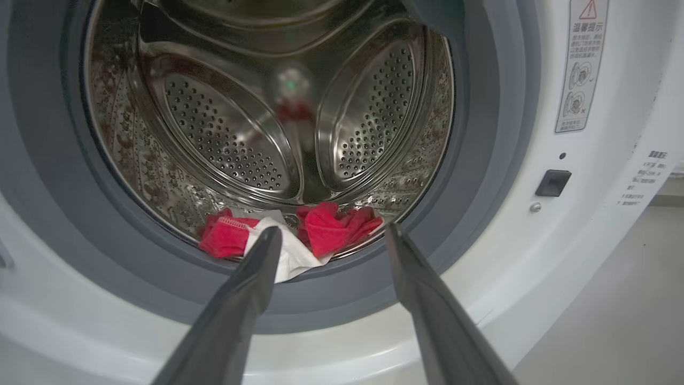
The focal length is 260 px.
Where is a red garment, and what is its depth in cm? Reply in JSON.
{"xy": [331, 229], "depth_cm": 27.2}
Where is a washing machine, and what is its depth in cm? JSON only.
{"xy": [473, 115], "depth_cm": 17.6}
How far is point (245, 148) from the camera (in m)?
0.510
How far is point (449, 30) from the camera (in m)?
0.167
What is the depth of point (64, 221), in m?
0.152
